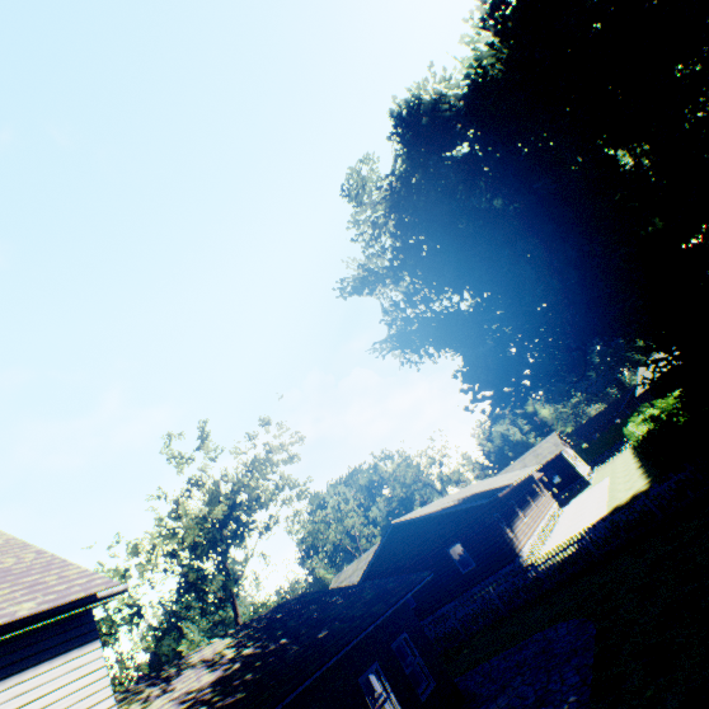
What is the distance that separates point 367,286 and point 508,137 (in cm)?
1418

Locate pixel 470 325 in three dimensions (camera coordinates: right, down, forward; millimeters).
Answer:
(7770, -1947, 27812)

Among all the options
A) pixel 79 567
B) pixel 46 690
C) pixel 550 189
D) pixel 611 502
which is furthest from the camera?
pixel 611 502

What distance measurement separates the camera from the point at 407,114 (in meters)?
24.2

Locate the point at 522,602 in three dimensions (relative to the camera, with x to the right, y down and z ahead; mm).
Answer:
(7675, 11384, 19098)

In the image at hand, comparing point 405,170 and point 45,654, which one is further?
point 405,170

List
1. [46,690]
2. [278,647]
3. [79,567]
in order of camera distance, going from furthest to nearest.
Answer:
1. [278,647]
2. [79,567]
3. [46,690]

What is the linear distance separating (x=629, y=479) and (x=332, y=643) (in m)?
31.1

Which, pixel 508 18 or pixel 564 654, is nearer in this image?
pixel 564 654

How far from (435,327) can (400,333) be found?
320cm

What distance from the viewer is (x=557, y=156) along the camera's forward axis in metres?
24.4

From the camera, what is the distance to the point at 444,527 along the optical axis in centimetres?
2618

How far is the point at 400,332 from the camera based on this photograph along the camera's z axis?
33119mm

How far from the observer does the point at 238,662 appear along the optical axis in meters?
10.9

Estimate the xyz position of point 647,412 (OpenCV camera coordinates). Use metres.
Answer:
(25.31, 4.99, 36.58)

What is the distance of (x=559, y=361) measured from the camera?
28323 mm

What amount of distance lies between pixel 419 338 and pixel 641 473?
19.4 metres

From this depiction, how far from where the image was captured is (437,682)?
43.0ft

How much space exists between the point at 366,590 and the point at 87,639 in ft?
32.0

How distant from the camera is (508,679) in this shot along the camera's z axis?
12.7 metres

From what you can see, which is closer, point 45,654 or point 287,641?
point 45,654

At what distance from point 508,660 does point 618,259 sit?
66.9 feet

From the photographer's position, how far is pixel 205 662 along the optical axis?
1179 cm
